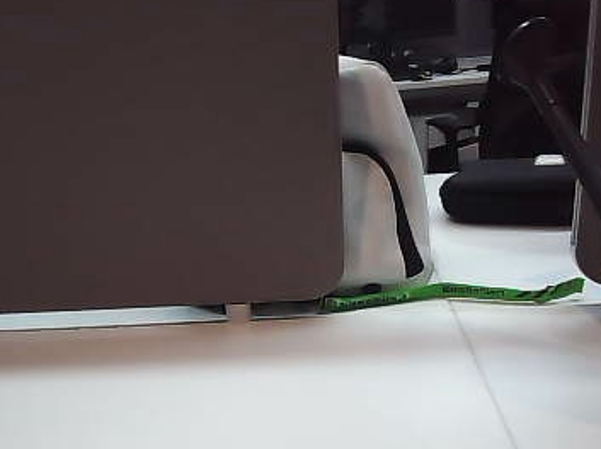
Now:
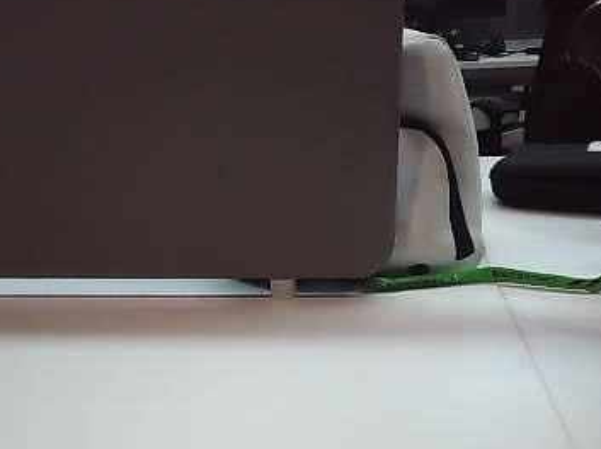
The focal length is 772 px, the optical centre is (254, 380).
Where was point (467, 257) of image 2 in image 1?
[417, 275]
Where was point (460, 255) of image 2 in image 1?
[410, 273]
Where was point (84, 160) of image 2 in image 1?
[33, 196]
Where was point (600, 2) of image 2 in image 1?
[525, 24]
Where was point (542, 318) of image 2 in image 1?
[491, 331]
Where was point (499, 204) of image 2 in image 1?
[449, 221]
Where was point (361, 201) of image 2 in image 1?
[309, 225]
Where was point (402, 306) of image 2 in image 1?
[357, 326]
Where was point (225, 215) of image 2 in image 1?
[177, 244]
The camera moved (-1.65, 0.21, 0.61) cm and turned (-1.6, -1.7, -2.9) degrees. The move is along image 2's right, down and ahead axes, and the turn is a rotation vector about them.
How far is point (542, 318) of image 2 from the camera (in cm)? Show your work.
In image 1: (491, 331)
Lens distortion: small
Without the rotation = (491, 331) rotated by (1.6, 1.7, 2.9) degrees = (520, 322)
Shift in x = 520 - 542 = -22 px
Pixels from centre = 520 - 254 = 266 px
Depth = (focal length · move right - pixels from centre · move ahead) / shift = (772 · (-1.65) - 266 · 0.61) / (-22) = (-1273.8 - 162.26) / (-22) = -1436.06 / (-22) = 65.3 cm
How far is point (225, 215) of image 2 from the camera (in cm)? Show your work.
In image 1: (177, 244)
Lens distortion: small
Without the rotation = (177, 244) rotated by (1.6, 1.7, 2.9) degrees = (207, 219)
Shift in x = 207 - 225 = -18 px
Pixels from centre = 207 - 254 = -47 px
Depth = (focal length · move right - pixels from centre · move ahead) / shift = (772 · (-1.65) - (-47) · 0.61) / (-18) = (-1273.8 - (-28.67)) / (-18) = -1245.13 / (-18) = 69.2 cm
